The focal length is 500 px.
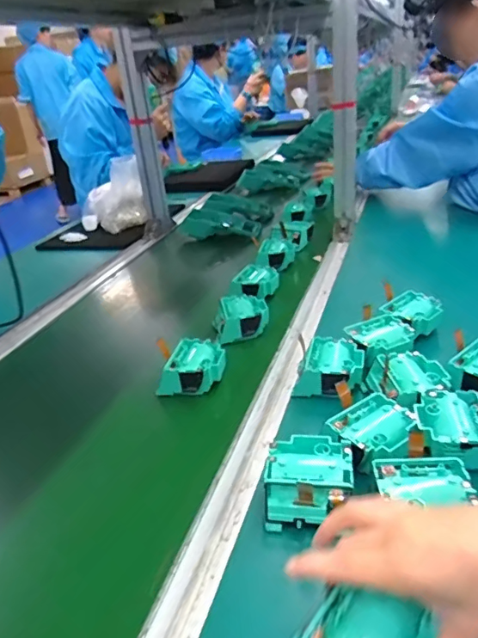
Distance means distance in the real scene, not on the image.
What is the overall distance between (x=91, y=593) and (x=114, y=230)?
78.7cm

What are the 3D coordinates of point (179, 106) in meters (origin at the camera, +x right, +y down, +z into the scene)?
(-0.318, -1.134, 2.674)

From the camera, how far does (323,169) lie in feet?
4.889

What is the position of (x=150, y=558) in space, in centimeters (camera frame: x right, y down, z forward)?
(-14.6, 39.3, 82.2)

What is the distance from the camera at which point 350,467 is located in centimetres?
43.0

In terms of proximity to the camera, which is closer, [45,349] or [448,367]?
[448,367]

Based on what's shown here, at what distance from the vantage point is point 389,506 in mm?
321

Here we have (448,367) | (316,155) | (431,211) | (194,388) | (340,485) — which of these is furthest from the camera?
(316,155)

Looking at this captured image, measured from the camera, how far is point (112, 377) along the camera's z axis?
0.883 m

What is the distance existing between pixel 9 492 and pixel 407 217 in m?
0.966

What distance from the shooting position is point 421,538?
284 mm

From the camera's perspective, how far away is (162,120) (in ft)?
5.499

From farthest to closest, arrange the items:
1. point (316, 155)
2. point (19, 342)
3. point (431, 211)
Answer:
1. point (316, 155)
2. point (431, 211)
3. point (19, 342)

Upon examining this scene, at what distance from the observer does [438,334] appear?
0.675m

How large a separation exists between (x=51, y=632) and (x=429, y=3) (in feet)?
4.901

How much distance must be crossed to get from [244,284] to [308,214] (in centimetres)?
41.6

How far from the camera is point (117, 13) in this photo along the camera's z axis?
98.7 centimetres

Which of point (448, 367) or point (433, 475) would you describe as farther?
point (448, 367)

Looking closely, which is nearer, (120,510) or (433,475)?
(433,475)

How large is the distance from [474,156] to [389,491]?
888 millimetres

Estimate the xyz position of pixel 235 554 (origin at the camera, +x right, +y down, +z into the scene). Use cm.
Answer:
(-0.3, 19.4, 41.3)

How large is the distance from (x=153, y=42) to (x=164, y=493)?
2.924 feet

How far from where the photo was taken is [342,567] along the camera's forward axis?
0.290 m
